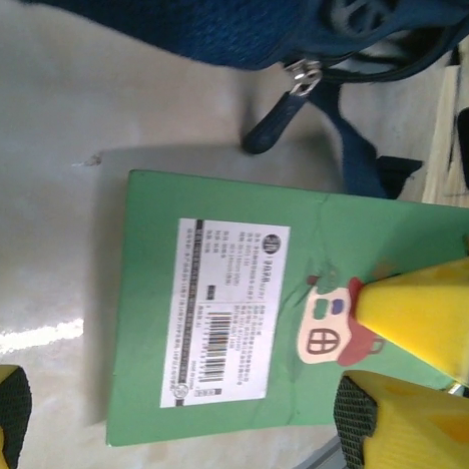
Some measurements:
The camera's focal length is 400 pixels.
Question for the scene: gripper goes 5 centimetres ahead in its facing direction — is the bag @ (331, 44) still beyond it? yes
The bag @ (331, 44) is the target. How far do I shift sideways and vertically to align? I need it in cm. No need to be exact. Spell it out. right five centimetres and up seven centimetres
